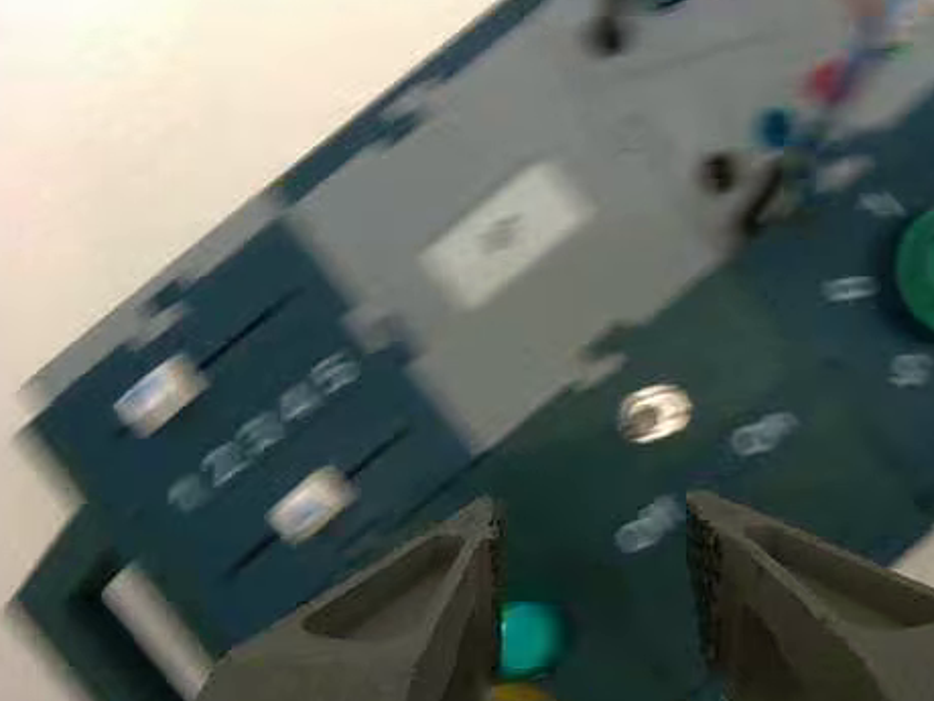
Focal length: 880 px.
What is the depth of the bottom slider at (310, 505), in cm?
26.9
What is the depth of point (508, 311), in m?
0.280
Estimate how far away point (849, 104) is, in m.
0.281
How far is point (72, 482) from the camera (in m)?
0.276
